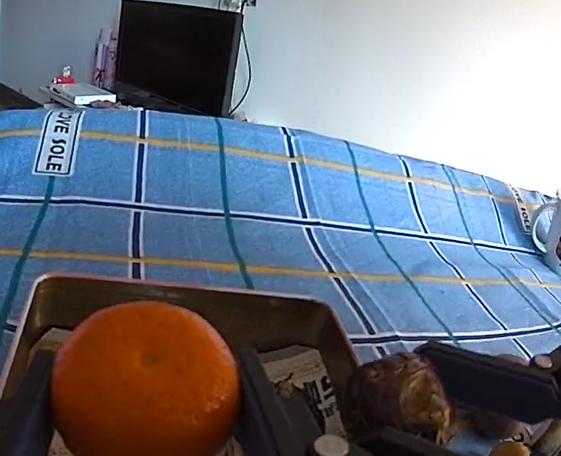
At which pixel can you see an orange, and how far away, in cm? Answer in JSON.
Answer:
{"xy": [147, 392], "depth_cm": 8.5}

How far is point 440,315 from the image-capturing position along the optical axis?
35.2 cm

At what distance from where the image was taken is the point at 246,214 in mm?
403

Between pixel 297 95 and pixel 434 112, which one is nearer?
pixel 434 112

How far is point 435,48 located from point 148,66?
4.058 feet

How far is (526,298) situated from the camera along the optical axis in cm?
42.7

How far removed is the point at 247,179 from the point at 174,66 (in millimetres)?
1538

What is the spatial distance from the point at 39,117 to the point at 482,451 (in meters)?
0.448

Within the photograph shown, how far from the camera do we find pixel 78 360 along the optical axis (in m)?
0.087

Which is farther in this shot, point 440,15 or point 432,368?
point 440,15

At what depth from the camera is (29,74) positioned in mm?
3072

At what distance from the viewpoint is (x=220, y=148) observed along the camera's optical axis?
1.434 feet

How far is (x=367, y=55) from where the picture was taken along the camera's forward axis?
1451 millimetres

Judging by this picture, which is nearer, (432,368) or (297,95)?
(432,368)

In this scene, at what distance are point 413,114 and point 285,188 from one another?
43.53 inches

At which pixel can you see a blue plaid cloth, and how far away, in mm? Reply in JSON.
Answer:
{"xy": [232, 215], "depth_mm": 395}

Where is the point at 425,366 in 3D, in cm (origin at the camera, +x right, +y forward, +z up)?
(4.6, 12.8, -4.0)

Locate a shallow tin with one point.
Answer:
(40, 315)

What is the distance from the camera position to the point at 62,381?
0.085 metres

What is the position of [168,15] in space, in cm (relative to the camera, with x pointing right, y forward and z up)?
(-42.2, 173.1, 91.0)
